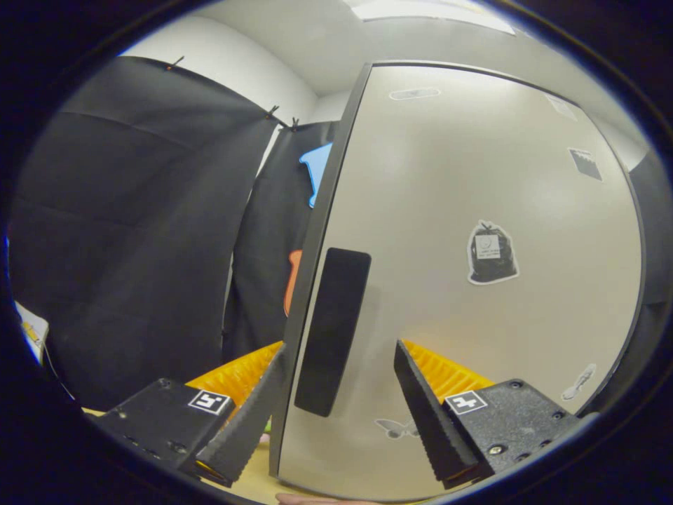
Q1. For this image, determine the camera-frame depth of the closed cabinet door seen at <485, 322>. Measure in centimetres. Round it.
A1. 12 centimetres

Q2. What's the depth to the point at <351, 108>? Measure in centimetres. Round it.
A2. 20 centimetres

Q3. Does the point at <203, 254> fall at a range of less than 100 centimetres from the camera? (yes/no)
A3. yes

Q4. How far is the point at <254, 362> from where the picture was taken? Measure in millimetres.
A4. 108 millimetres

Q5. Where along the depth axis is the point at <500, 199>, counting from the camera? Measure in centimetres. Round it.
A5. 13 centimetres

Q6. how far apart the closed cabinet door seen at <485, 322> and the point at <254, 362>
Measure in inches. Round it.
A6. 6 inches

